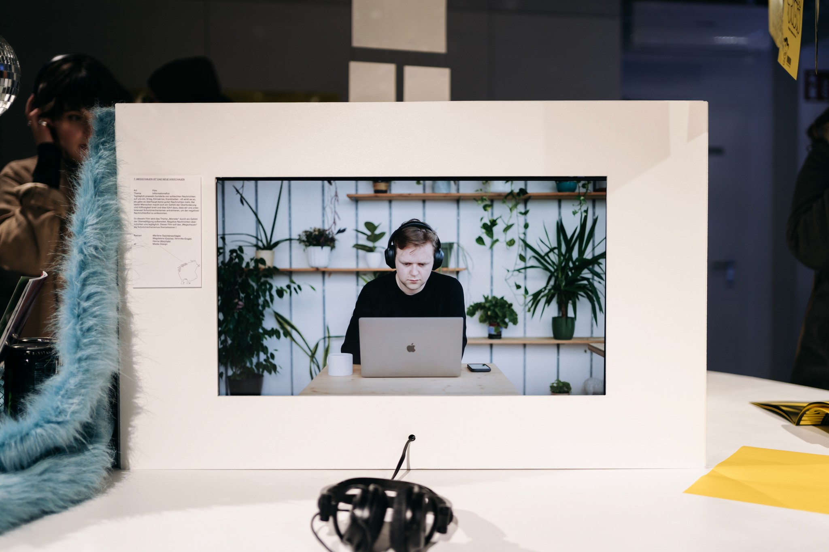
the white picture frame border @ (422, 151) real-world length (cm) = 99
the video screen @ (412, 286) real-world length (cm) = 66
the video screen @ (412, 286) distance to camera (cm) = 101
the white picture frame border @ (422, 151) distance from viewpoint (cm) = 99
